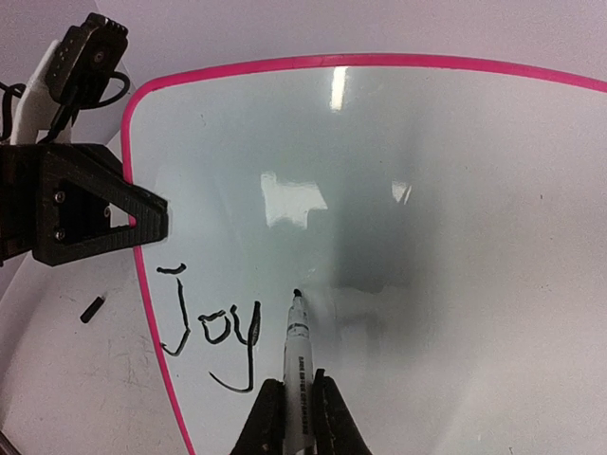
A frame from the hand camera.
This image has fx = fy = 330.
Locate the white marker and estimate the distance from the camera (inches). Answer "N/A" if you can't see it.
Answer:
(x=298, y=351), 4.2 inches
Between the surface at (x=193, y=429) and the surface at (x=461, y=67), what's closest to the camera?
Answer:
surface at (x=461, y=67)
How far is the surface at (x=571, y=278) to the surface at (x=553, y=356) (inches)?
Answer:
1.9
